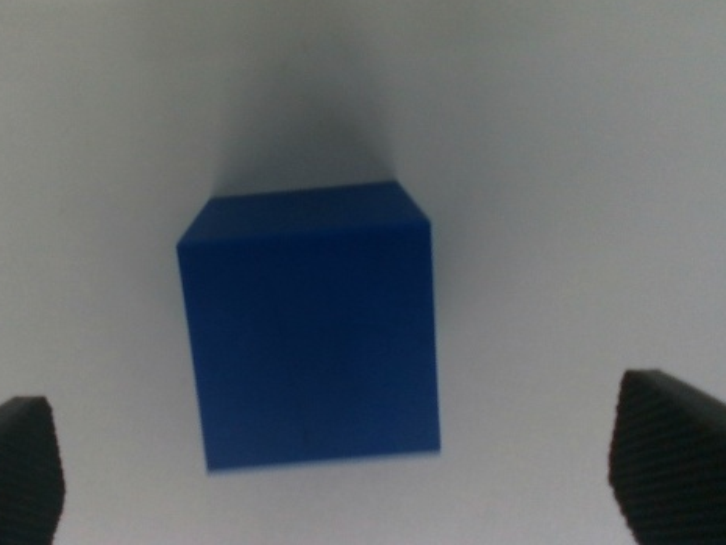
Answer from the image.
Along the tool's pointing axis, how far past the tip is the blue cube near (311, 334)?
2.6 cm.

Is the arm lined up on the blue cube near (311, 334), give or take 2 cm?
Yes.

